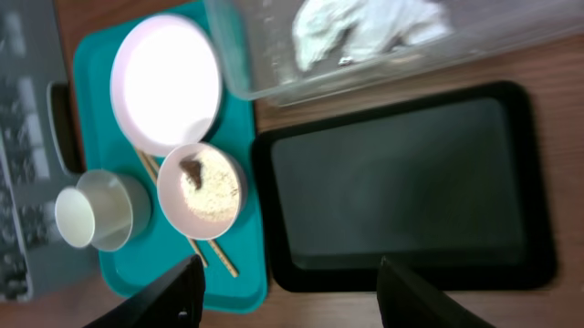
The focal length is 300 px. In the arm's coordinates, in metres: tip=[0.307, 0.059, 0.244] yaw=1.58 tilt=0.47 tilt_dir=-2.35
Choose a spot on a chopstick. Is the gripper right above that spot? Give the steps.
Chopstick: pixel (149, 163)
Going straight down, the gripper lands at: (366, 172)
Offset right in the image ≈ -0.313 m
Offset up in the image ≈ -0.002 m
Image right, in the arm's axes = (cos(yaw), sin(yaw)) = (cos(1.58), sin(1.58)) = (-0.009, 1.000)
Image up, in the arm's axes = (-sin(yaw), cos(yaw)) = (-1.000, -0.009)
Move = offset right × image right + offset up × image up = -0.313 × (-0.009, 1.000) + (-0.002) × (-1.000, -0.009) = (0.005, -0.313) m
Goal = tip + move = (0.307, 0.059) + (0.005, -0.313) = (0.312, -0.254) m
Distance to move = √(0.005² + (-0.313)²) = 0.313 m
Lined up (within 0.02 m)? 0.313 ≥ 0.02, so no
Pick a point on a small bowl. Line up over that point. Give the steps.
Small bowl: pixel (199, 229)
Going straight down, the gripper lands at: (366, 172)
Offset right in the image ≈ -0.195 m
Offset up in the image ≈ -0.075 m
Image right, in the arm's axes = (cos(yaw), sin(yaw)) = (cos(1.58), sin(1.58)) = (-0.009, 1.000)
Image up, in the arm's axes = (-sin(yaw), cos(yaw)) = (-1.000, -0.009)
Move = offset right × image right + offset up × image up = -0.195 × (-0.009, 1.000) + (-0.075) × (-1.000, -0.009) = (0.077, -0.194) m
Goal = tip + move = (0.307, 0.059) + (0.077, -0.194) = (0.384, -0.135) m
Distance to move = √(0.077² + (-0.194)²) = 0.209 m
Lined up already (within 0.02 m)? 0.209 ≥ 0.02, so no
